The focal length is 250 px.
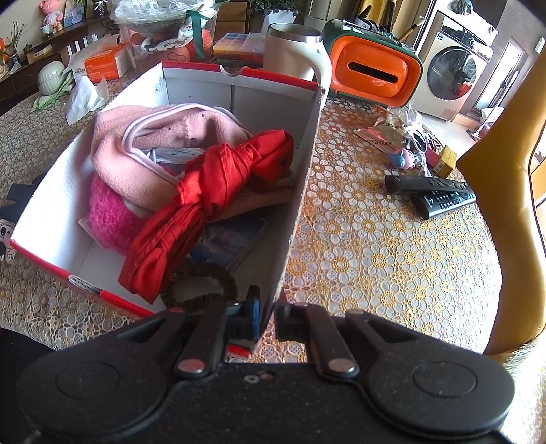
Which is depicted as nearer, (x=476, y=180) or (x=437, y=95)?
(x=476, y=180)

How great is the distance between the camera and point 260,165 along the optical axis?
0.636 ft

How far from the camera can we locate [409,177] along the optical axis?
1.029ft

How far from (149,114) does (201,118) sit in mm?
49

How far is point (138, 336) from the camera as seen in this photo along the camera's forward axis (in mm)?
70

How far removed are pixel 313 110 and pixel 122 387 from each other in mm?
275

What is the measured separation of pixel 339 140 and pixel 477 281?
12.05 inches

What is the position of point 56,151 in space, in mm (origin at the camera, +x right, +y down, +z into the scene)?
(-363, -141, 305)

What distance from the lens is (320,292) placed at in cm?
24.7

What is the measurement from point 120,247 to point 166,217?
0.220ft

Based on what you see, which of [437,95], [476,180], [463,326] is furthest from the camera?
[437,95]

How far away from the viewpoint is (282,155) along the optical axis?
0.204 metres

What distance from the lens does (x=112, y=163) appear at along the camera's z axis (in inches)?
6.66

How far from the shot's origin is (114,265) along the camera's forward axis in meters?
0.225

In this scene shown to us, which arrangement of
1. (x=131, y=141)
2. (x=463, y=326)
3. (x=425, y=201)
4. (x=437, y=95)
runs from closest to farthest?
(x=131, y=141) → (x=463, y=326) → (x=425, y=201) → (x=437, y=95)

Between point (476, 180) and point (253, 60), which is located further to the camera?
point (476, 180)

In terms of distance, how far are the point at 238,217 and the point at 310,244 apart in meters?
0.085

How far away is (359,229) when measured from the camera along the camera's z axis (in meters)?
0.289

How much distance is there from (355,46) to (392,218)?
0.988 feet

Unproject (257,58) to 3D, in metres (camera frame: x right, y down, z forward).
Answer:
(-0.023, -0.368, 0.443)

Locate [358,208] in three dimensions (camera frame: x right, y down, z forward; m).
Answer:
(0.113, -0.032, 0.305)

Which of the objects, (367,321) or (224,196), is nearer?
(367,321)

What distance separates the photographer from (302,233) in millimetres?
278
